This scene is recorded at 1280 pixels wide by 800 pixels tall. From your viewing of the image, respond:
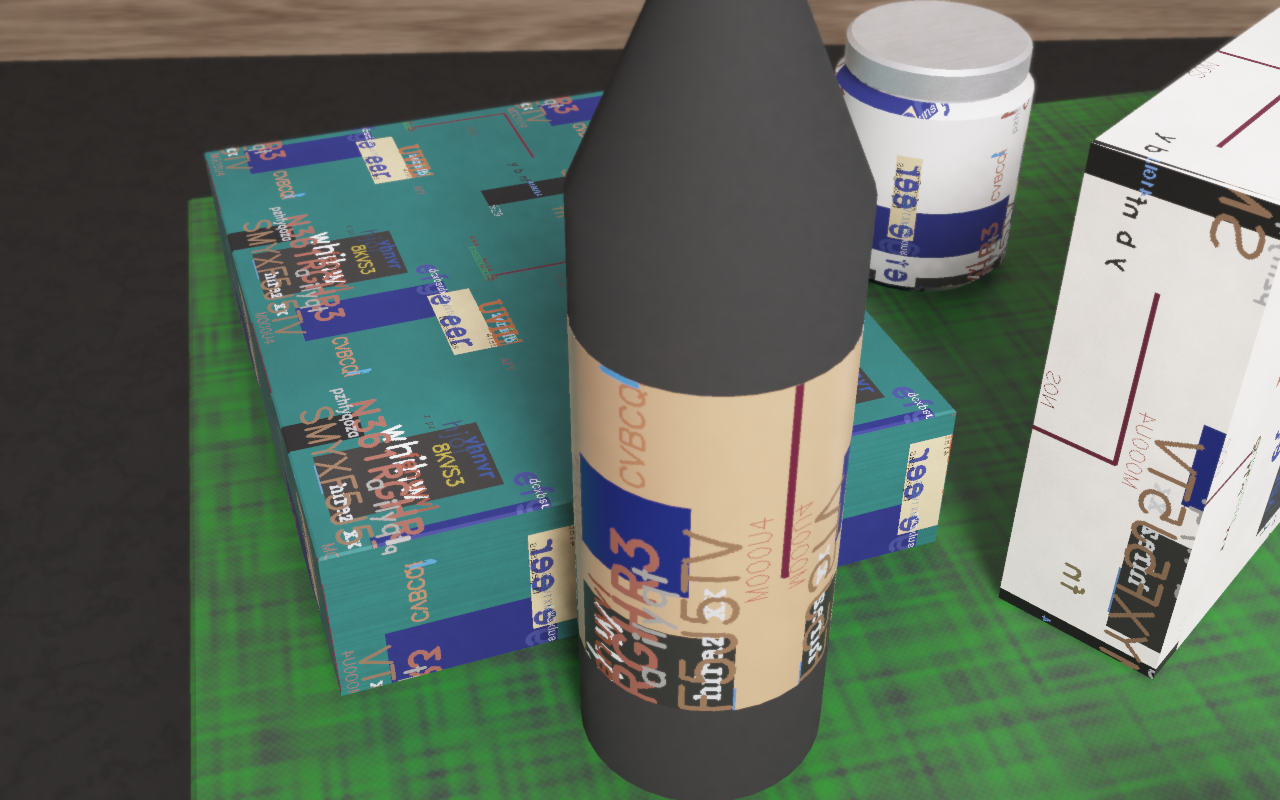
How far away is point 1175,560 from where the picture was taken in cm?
44.9

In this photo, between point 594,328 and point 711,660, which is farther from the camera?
point 711,660

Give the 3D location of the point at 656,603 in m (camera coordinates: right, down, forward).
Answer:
(0.004, 0.054, 0.393)

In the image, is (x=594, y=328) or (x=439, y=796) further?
(x=439, y=796)

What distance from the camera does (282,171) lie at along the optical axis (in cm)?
63.0

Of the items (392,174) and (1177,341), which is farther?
(392,174)

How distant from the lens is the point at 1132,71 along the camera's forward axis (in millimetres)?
2846

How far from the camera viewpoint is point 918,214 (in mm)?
636

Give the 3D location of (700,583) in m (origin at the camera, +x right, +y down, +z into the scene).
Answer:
(0.016, 0.048, 0.385)

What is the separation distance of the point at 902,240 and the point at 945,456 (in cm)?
16.5

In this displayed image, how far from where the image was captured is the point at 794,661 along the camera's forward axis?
41.5 centimetres

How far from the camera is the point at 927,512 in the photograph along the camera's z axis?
51.9 cm

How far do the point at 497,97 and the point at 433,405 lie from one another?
2331 mm

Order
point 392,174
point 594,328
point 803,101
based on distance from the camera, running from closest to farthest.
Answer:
point 803,101 → point 594,328 → point 392,174

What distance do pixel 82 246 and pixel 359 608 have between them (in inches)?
80.47

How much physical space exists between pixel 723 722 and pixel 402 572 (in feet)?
0.356

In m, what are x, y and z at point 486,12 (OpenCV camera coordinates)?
(-0.299, -0.755, 2.871)

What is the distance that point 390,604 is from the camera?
456mm

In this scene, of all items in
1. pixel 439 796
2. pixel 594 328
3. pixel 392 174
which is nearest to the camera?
pixel 594 328

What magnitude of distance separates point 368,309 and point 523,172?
0.118 metres

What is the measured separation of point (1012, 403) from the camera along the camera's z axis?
59.8 centimetres

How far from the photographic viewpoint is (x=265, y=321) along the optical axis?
21.14 inches

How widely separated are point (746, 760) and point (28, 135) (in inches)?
99.46
